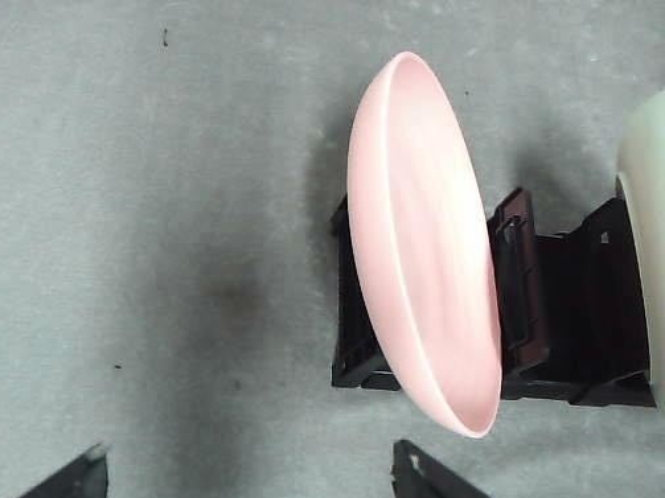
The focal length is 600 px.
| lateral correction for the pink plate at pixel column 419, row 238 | Right |
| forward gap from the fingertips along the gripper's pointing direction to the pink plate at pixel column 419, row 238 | 0.26 meters |
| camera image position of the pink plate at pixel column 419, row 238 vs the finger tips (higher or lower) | Higher |
